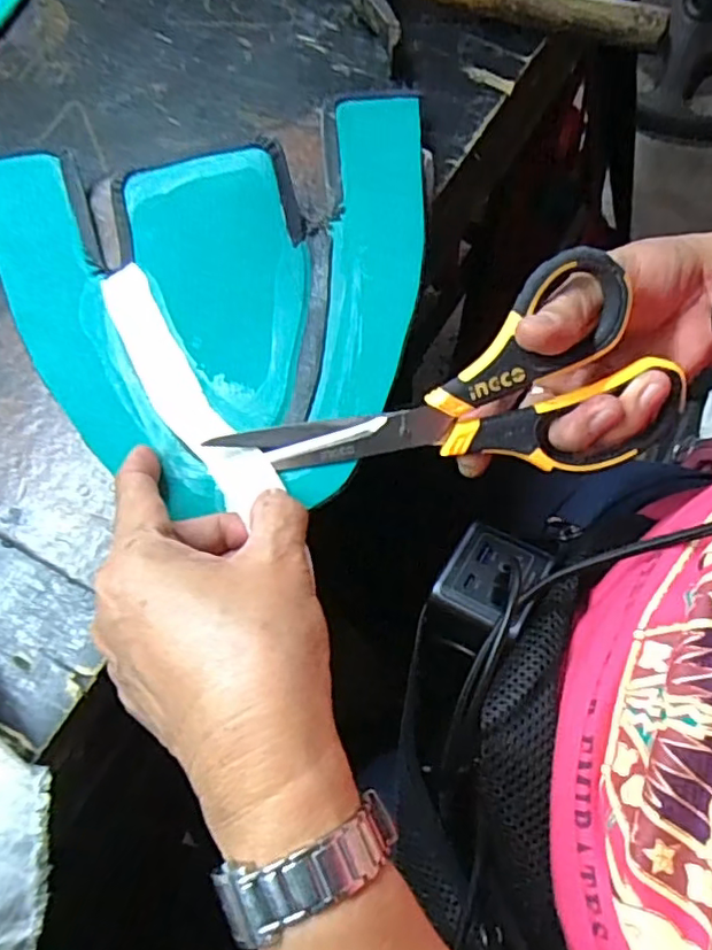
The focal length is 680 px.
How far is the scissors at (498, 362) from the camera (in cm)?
29.2
